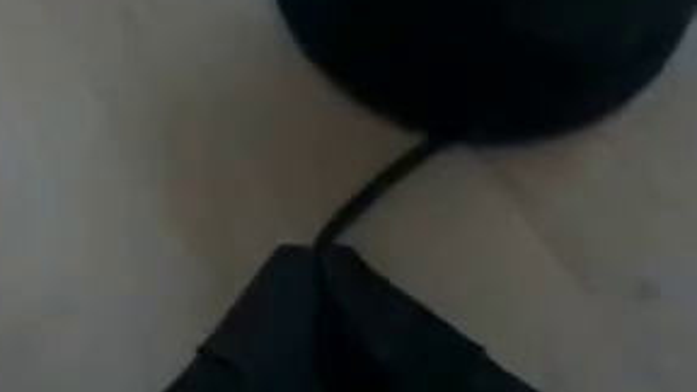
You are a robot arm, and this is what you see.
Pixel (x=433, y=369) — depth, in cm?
7.4 cm.
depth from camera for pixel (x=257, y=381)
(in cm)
6.9 cm.
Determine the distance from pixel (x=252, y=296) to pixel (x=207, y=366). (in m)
0.018 m.
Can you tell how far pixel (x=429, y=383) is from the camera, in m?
0.072 m.
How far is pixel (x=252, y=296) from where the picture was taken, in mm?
90 mm.
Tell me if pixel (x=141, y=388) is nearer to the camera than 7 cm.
Nope.
